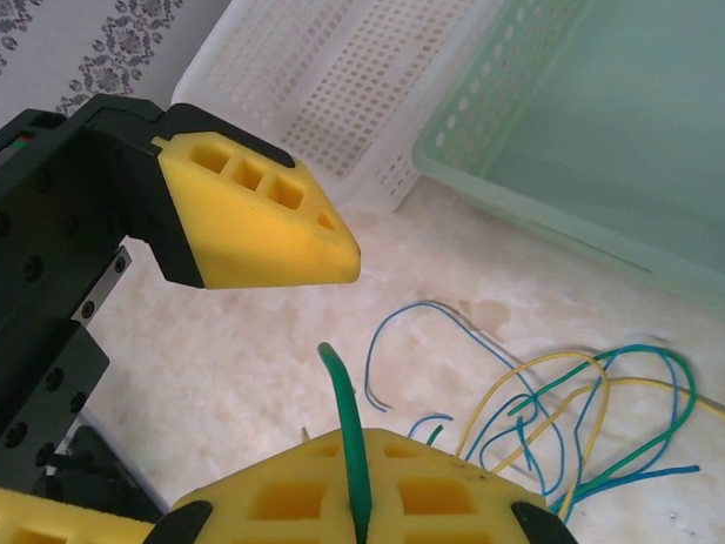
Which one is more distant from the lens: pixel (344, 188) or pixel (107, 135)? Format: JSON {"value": "pixel (344, 188)"}
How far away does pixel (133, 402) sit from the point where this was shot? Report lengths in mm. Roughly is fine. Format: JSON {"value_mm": 490}
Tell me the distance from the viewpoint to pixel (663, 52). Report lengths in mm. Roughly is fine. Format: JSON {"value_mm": 328}
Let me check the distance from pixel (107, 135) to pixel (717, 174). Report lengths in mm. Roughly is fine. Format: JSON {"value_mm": 335}
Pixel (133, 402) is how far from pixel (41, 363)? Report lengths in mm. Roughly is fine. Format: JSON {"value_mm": 413}
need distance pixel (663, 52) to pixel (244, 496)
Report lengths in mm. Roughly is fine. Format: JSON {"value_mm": 397}
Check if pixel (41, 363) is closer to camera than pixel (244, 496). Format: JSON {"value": false}
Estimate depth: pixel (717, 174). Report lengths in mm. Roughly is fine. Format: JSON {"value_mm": 287}
